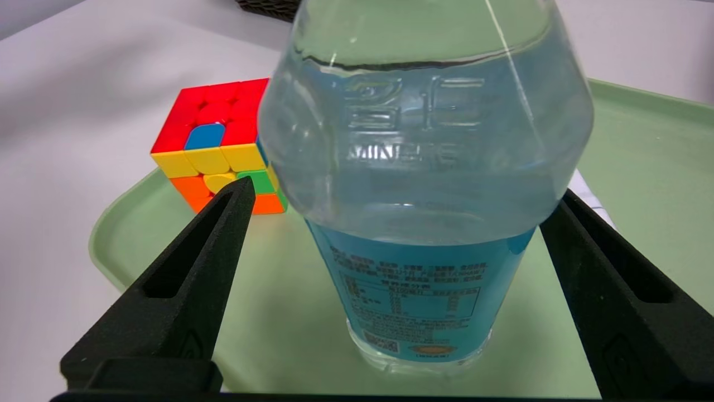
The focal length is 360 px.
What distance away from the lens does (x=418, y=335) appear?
0.109 metres

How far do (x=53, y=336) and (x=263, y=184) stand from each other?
13.3 centimetres

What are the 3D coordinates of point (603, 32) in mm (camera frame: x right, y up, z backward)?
(202, 142, -297)

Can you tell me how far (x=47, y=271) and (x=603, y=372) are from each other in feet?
0.902

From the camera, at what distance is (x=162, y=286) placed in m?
0.079

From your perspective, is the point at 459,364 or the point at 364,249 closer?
the point at 364,249

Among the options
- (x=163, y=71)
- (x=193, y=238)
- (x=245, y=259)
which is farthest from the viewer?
(x=163, y=71)

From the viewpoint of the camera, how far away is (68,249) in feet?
0.727

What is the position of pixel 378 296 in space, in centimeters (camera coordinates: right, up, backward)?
(0.5, -2.3, -9.1)

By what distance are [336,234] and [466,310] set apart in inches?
1.64

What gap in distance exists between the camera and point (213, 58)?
1.148 ft

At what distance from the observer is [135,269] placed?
0.205 metres

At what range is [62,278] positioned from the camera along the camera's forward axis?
0.209 m

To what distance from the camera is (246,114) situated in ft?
0.613

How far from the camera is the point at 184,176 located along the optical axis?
189 mm

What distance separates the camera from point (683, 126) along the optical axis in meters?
0.217

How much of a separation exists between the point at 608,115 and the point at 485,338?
0.186m

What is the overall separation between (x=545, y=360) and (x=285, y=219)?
0.148m

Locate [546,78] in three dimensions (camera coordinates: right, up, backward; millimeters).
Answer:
(121, 81, -233)

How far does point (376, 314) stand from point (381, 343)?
0.028 meters

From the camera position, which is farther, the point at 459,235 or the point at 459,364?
the point at 459,364

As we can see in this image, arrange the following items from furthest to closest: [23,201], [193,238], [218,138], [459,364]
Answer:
[23,201], [218,138], [459,364], [193,238]

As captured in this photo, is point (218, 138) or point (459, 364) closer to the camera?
point (459, 364)
